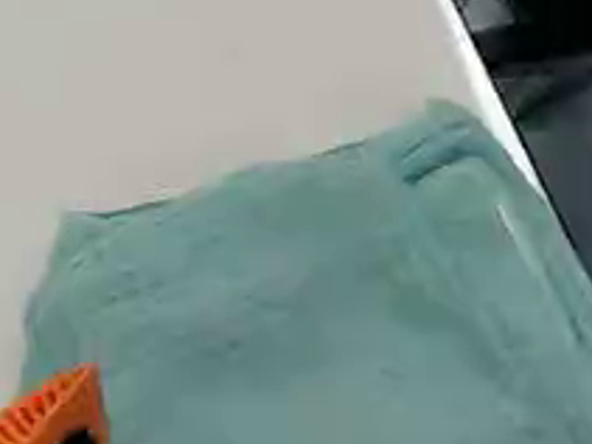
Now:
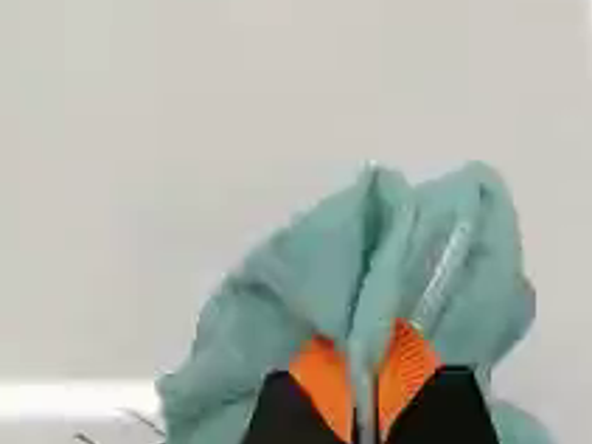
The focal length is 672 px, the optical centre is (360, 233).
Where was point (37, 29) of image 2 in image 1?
out of view
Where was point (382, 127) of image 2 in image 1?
out of view
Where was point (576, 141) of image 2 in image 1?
out of view
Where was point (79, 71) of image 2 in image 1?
out of view
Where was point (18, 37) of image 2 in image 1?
out of view
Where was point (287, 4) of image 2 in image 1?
out of view
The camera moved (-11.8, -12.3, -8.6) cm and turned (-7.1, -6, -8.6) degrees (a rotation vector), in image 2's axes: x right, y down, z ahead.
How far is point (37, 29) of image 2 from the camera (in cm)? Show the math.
In image 1: out of view, so can't triangulate
Estimated depth ~ 46.2 cm
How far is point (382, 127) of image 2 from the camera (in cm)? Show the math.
In image 1: out of view, so can't triangulate
Estimated depth ~ 43.4 cm
